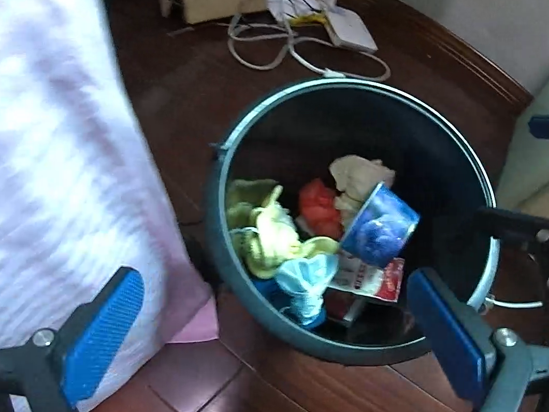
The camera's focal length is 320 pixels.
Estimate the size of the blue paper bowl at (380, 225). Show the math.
True size ≈ 7.0 cm
Edges: (359, 259), (401, 199)
Apparent size = sqrt((401 - 359)^2 + (259 - 199)^2) = 73 px
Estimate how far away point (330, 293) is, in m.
0.336
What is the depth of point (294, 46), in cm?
64.0
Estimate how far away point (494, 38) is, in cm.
55.8
